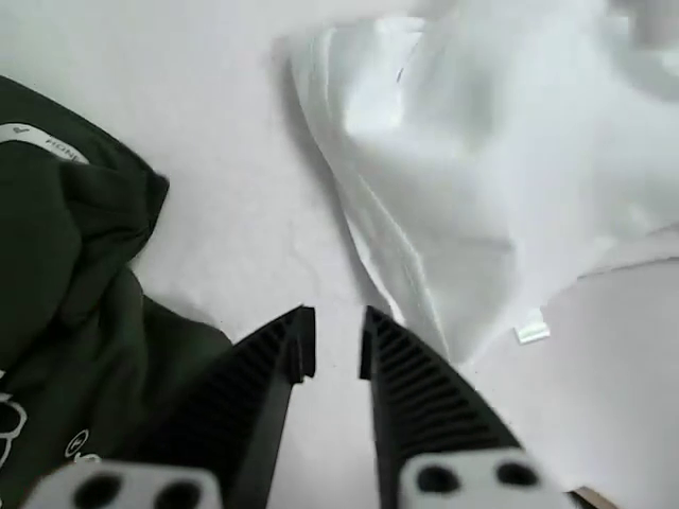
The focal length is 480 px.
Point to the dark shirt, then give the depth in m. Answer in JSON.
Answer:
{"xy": [64, 266], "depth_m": 0.179}

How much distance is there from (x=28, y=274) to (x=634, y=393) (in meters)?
0.266

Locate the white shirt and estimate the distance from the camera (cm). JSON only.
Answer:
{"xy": [477, 180], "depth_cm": 20.3}

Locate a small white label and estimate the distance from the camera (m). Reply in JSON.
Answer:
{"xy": [530, 332], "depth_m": 0.224}

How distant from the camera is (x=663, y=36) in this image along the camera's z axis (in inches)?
7.27

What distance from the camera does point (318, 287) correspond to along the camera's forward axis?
0.221 meters

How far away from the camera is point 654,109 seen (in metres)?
0.193

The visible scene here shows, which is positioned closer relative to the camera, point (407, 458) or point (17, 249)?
point (407, 458)

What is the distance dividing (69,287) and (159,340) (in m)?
0.042

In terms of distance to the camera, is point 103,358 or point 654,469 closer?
point 103,358

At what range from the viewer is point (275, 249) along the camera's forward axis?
21.7 cm

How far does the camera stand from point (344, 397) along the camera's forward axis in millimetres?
239

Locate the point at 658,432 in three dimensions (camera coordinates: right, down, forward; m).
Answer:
(0.163, 0.091, 0.238)

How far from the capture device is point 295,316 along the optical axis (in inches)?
4.93

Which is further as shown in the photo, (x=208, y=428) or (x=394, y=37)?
(x=394, y=37)

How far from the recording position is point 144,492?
69 millimetres

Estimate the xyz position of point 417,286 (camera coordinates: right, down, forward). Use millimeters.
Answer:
(40, 17, 219)

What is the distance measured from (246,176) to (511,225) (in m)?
0.116

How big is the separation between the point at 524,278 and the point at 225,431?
0.553 feet

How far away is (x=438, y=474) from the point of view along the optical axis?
0.075 meters
